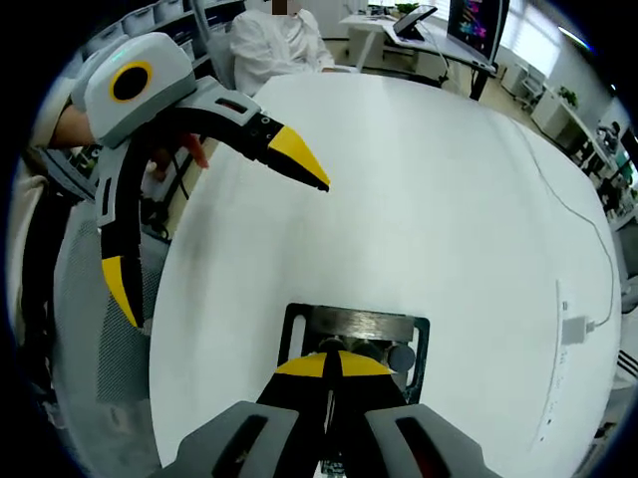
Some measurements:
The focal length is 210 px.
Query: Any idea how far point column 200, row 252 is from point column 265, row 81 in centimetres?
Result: 74.4
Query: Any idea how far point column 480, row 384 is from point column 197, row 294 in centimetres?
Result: 33.1
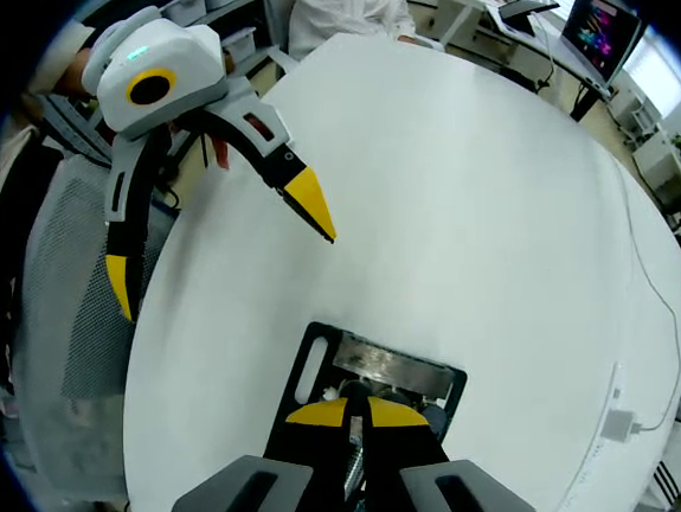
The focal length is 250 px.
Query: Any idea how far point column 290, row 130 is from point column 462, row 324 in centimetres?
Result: 26.3
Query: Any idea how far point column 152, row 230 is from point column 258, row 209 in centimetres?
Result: 13.1
